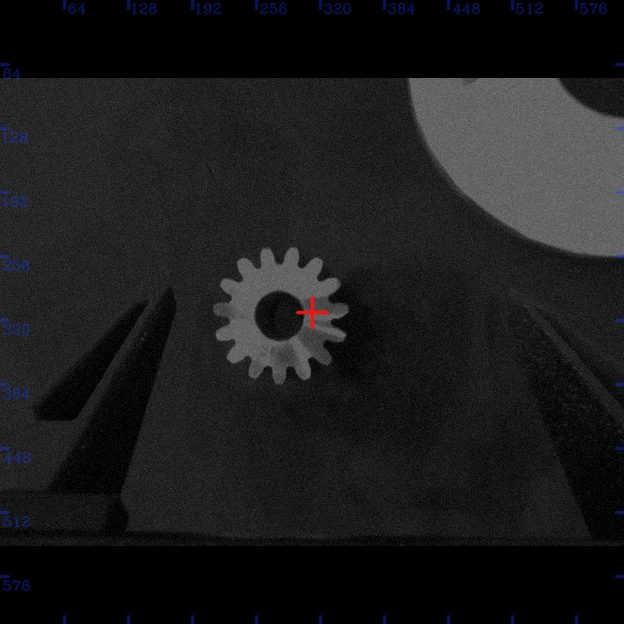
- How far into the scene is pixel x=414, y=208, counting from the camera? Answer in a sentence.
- Pixel x=414, y=208 has a depth from the camera of 152 mm.
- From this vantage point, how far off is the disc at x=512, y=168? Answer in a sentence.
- The range from the camera to the disc at x=512, y=168 is 143 mm.
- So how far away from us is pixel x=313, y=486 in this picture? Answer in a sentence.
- The picture puts pixel x=313, y=486 at a depth of 156 mm.
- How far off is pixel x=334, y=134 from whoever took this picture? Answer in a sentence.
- Pixel x=334, y=134 appears at a camera distance of 153 mm.
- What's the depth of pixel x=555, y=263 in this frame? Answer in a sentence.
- Along the camera's viewing axis, pixel x=555, y=263 is 148 mm out.
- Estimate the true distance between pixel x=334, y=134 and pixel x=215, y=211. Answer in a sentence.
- The Euclidean distance from pixel x=334, y=134 to pixel x=215, y=211 measures 52 mm.
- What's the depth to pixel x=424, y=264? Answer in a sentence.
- Pixel x=424, y=264 sits 151 mm from the camera.
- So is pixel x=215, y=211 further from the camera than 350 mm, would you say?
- no
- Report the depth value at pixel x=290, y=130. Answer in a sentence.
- As far as I can tell, pixel x=290, y=130 is 154 mm from the camera.
